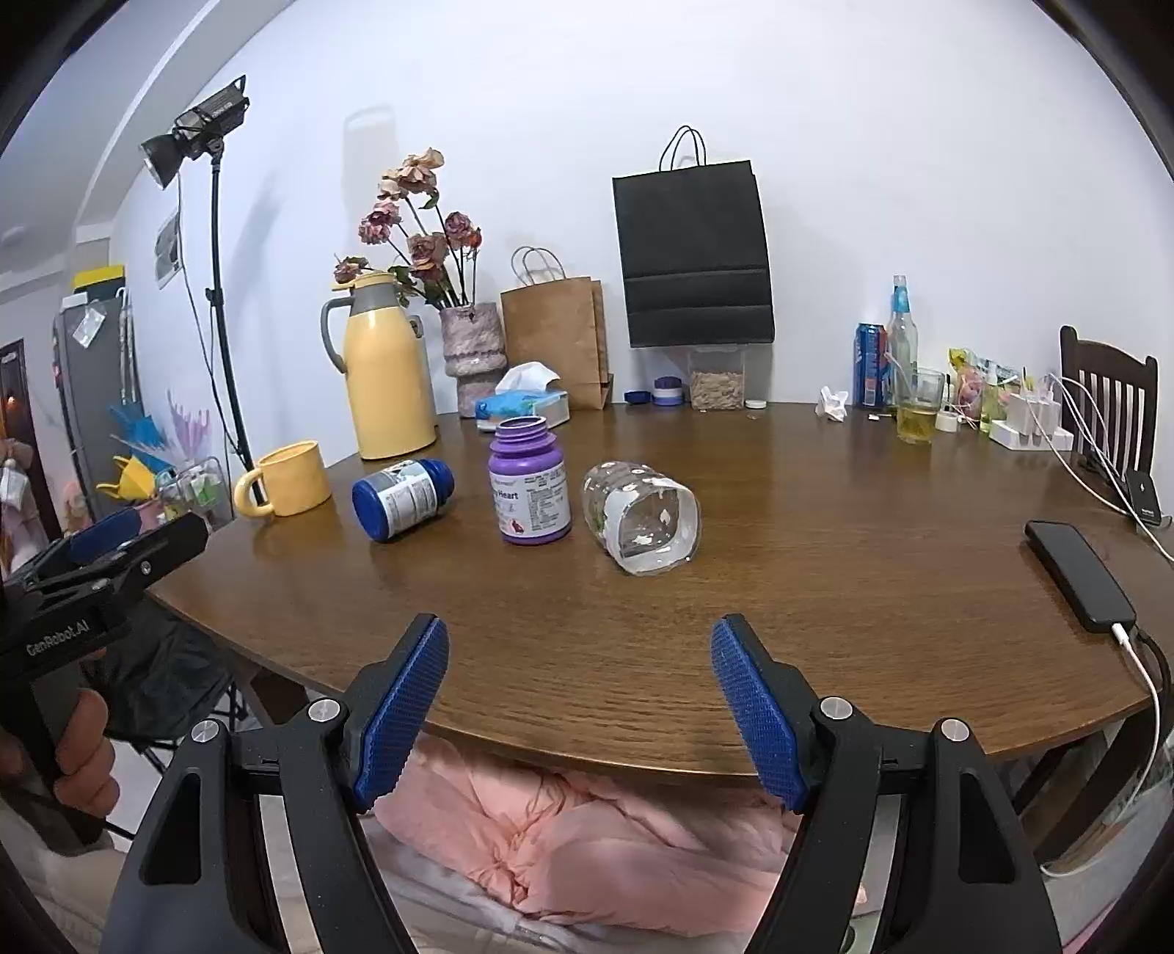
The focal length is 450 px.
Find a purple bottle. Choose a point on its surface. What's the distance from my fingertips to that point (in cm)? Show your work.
Where the fingertips would meet: at (584, 622), depth: about 12.9 cm
Purple bottle: at (527, 475), depth: about 35.5 cm
Ahead = object depth - fingertip depth = 35.5 - 12.9 = 22.6 cm
Right of the fingertips: about -4.3 cm
Down from the fingertips: about -5.5 cm
Distance = sqrt(ahead^2 + right^2 + down^2) = sqrt(22.6^2 + (-4.3)^2 + (-5.5)^2) = 23.7 cm
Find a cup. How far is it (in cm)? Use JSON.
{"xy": [919, 405], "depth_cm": 51.4}
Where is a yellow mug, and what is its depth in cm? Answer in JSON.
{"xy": [291, 475], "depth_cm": 49.7}
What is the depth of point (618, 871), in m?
0.207
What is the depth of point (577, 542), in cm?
37.8
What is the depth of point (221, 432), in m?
1.438
